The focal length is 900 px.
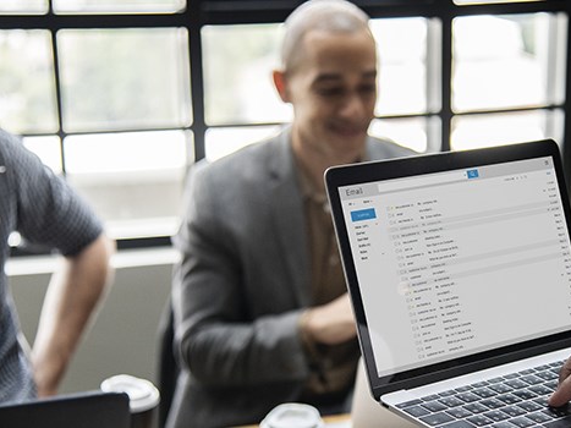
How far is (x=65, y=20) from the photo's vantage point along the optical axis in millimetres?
2742

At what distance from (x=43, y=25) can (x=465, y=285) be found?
203 centimetres

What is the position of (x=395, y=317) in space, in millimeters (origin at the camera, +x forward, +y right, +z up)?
(1011, 125, -117)

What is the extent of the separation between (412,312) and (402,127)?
2115 mm

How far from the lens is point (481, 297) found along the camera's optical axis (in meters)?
1.06

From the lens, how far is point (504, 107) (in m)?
3.15

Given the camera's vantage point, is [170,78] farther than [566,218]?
Yes

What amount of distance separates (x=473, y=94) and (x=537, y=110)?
9.4 inches

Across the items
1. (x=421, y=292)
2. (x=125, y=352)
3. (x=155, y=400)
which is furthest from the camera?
(x=125, y=352)

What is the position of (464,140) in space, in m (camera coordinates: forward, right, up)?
(3.17, 0.64, 0.26)

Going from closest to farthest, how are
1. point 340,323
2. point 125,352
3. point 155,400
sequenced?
point 155,400 < point 340,323 < point 125,352

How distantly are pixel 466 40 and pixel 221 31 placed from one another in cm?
85

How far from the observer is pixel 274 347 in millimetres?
1743

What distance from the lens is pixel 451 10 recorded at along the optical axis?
2.96 meters

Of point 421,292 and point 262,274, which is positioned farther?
point 262,274

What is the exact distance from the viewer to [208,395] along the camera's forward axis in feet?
6.02

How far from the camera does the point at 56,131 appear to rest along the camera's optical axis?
283 centimetres

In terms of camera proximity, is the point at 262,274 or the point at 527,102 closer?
the point at 262,274

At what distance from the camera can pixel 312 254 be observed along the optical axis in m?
1.94

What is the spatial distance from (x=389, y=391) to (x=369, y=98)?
1050 mm

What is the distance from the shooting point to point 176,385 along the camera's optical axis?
6.43 ft

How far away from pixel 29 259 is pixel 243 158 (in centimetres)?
109

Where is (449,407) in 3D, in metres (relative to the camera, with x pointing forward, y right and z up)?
(0.98, 0.18, -0.21)
